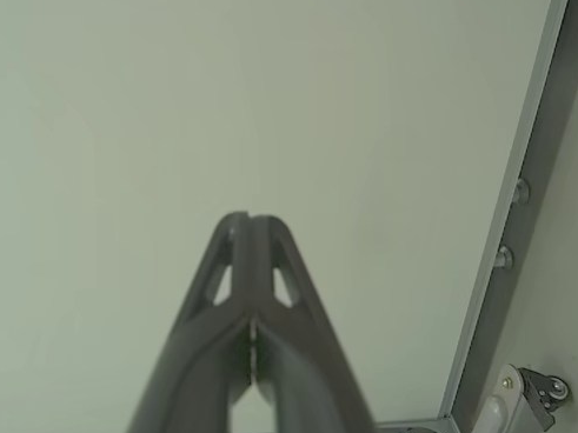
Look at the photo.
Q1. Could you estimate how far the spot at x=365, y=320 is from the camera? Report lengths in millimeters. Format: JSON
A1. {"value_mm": 861}

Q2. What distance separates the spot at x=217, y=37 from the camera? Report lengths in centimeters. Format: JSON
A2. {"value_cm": 61.7}

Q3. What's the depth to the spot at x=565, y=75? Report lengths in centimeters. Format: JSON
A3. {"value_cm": 76.8}

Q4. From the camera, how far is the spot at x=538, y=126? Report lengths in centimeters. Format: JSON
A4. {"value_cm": 83.2}

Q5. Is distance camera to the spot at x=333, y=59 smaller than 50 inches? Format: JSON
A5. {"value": true}

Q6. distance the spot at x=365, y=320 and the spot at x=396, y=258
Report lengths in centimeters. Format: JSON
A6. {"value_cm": 11.1}

